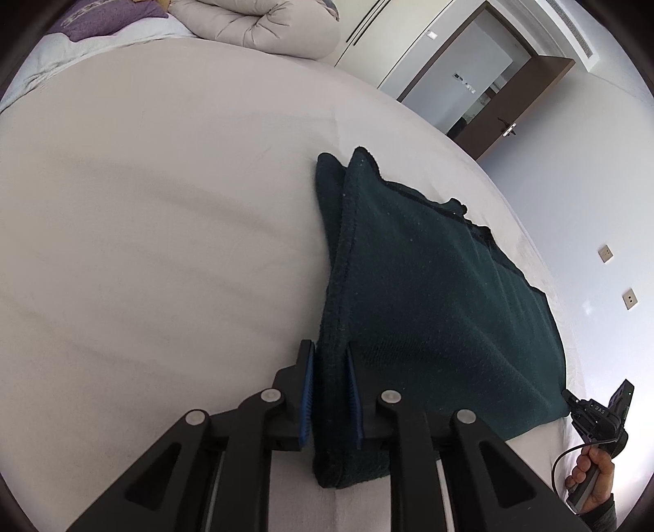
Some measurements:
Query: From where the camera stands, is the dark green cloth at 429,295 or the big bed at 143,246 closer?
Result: big bed
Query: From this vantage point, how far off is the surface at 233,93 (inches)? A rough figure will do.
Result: 10
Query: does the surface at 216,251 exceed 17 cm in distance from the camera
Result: no
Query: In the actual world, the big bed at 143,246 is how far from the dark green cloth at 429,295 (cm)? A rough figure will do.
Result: 19
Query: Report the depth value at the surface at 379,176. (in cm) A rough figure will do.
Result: 23
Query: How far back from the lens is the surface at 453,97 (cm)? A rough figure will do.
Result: 239
